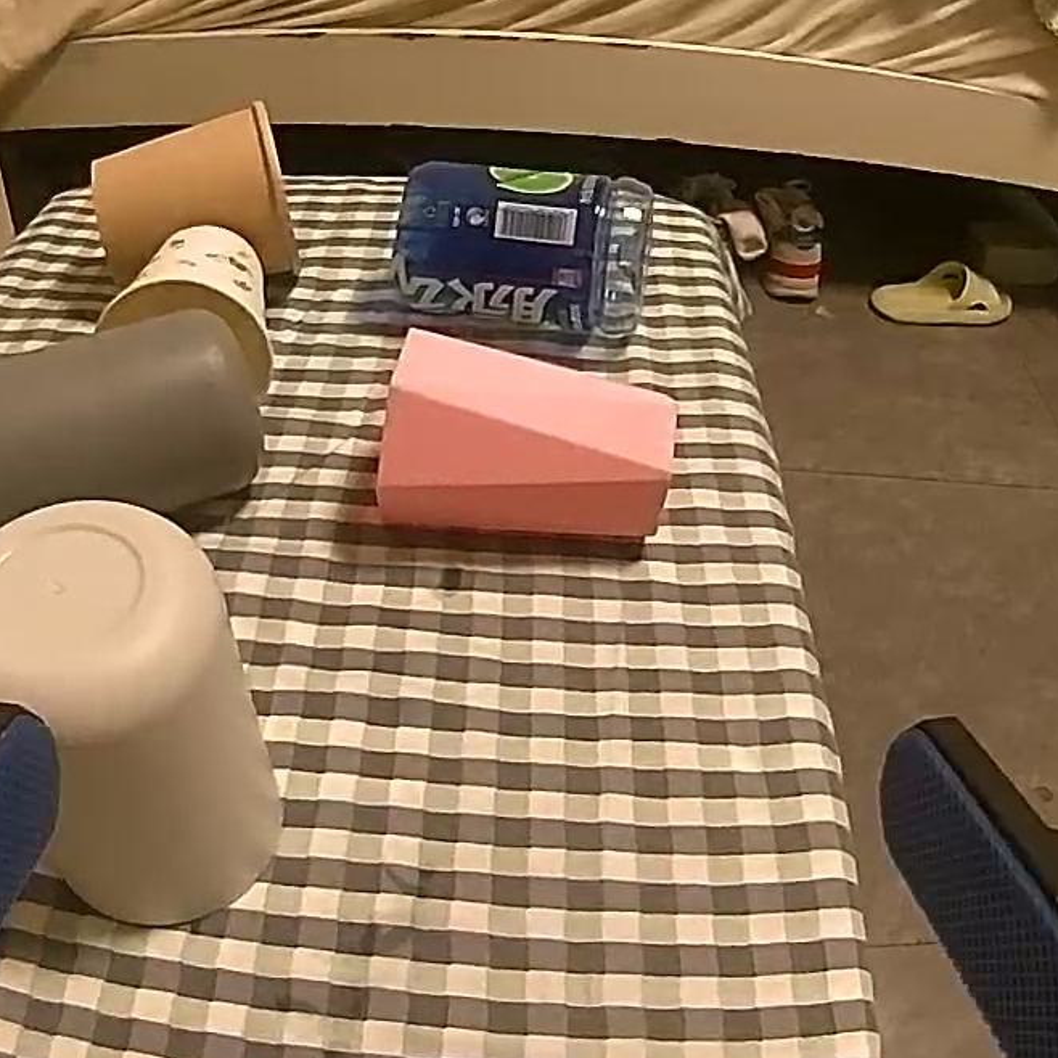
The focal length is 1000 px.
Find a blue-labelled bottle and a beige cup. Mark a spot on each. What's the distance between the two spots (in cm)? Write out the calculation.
Blue-labelled bottle: at (487, 246), depth: about 42.4 cm
Beige cup: at (219, 174), depth: about 43.2 cm
Gap in the image plane: about 12.7 cm
Depth gap = 43.2 - 42.4 = 0.8 cm
Straight-line distance = sqrt(gap in the image plane^2 + depth gap^2) = sqrt(12.7^2 + 0.8^2) = 12.7 cm
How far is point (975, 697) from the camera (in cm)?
89.5
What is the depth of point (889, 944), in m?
0.707
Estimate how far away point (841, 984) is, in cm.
22.3
